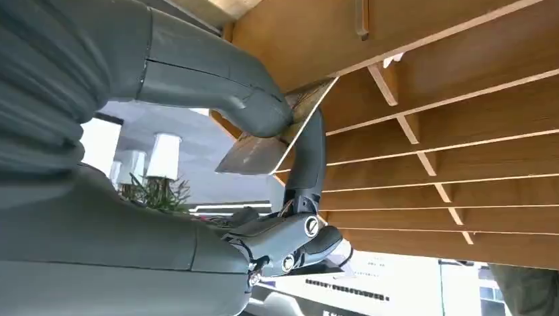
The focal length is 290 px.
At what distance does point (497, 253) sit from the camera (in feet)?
0.64

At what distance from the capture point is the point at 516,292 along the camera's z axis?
65.9cm

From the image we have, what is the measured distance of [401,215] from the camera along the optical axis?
0.705ft

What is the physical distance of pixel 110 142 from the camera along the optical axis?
253.1 centimetres

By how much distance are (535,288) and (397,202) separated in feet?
2.29

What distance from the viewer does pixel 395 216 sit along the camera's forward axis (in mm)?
218

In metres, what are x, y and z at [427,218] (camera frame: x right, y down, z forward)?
(0.104, 0.043, 0.202)

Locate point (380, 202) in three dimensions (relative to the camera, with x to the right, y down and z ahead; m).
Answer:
(0.073, 0.033, 0.209)

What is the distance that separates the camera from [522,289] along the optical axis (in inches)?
25.58

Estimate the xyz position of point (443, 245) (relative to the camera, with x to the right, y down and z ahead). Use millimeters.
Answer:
(125, 67, 218)

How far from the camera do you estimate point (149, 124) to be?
2642 mm

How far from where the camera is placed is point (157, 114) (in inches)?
95.14

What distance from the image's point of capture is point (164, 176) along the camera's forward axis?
2.72 m
